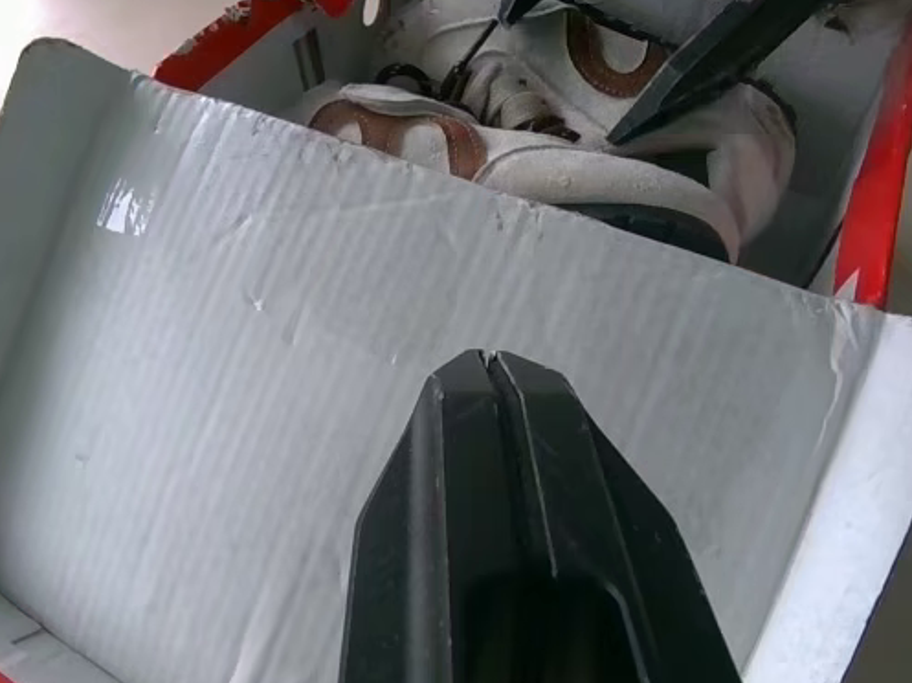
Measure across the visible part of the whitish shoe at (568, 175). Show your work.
Physical size ≈ 14.1 cm
Endpoints: (306, 94), (736, 227)
Size in the image = √((736 − 306)² + (227 − 94)²) = 450 px
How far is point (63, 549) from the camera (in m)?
0.16
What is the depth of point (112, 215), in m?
0.17
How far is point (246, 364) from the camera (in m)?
0.15
